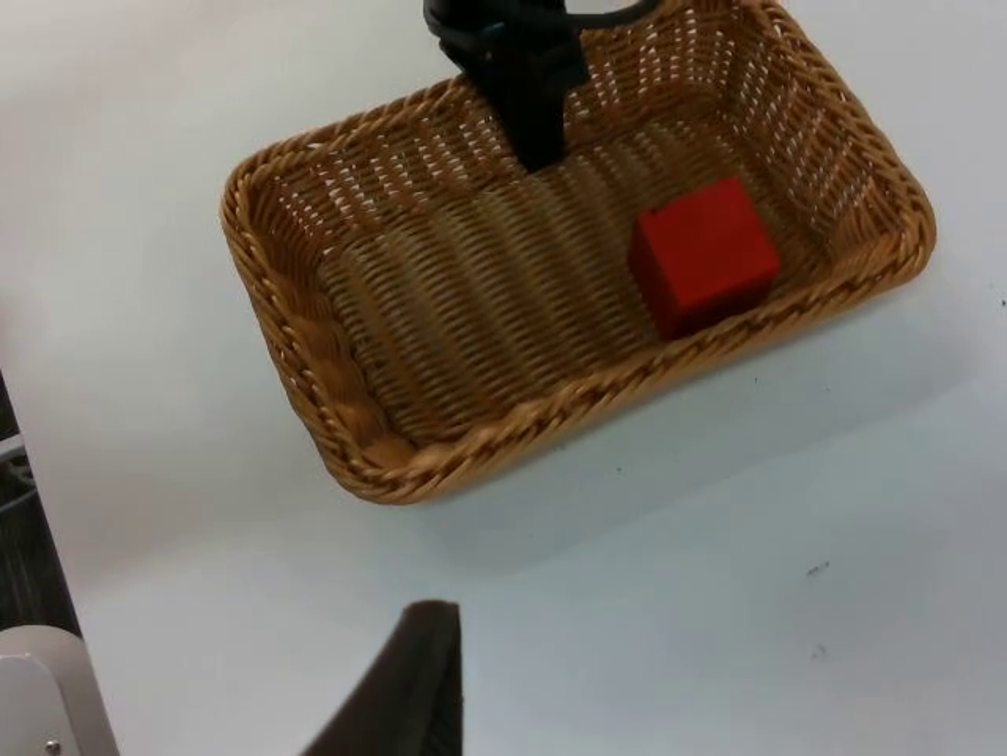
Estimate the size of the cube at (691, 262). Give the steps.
Physical size ≈ 6.4 cm
Opposite edges: (638, 287), (764, 229)
Apparent size = √((764 - 638)² + (287 - 229)²) = 139 px
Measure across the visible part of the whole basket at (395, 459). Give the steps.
Physical size ≈ 30.0 cm
Opposite edges: (272, 358), (852, 94)
Apparent size = √((852 - 272)² + (358 - 94)²) = 637 px
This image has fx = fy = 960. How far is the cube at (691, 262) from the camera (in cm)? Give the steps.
Depth = focal length · physical size / apparent size = 960 · 6.4 / 139 = 44.2 cm
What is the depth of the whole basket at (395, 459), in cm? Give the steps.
Depth = focal length · physical size / apparent size = 960 · 30.0 / 637 = 45.2 cm
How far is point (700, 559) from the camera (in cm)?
44.0
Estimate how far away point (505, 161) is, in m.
0.51
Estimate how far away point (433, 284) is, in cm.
48.8
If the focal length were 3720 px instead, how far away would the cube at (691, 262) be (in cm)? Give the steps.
Depth = focal length · physical size / apparent size = 3720 · 6.4 / 139 = 171.3 cm
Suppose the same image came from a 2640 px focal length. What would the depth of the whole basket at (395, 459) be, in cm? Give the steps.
Depth = focal length · physical size / apparent size = 2640 · 30.0 / 637 = 124.3 cm
